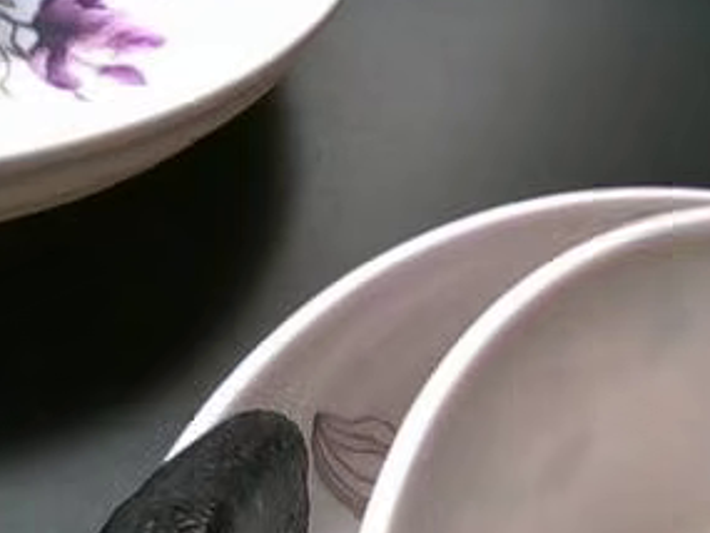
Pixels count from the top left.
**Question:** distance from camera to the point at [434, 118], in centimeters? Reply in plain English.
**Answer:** Along the camera's viewing axis, the point at [434, 118] is 22 centimeters out.

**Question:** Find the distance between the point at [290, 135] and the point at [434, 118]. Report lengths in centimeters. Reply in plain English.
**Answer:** Measured in 3D, the distance from the point at [290, 135] to the point at [434, 118] is 4 centimeters.

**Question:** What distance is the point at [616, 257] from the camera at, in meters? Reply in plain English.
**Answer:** The distance between the lens and the point at [616, 257] is 0.12 meters.

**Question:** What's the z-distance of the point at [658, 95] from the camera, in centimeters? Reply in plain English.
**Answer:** The estimated depth of the point at [658, 95] from the camera is 25 centimeters.

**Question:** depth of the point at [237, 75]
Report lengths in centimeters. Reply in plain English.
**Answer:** The z-distance from the camera to the point at [237, 75] is 15 centimeters.

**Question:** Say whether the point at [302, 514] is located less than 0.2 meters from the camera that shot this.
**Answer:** Yes.

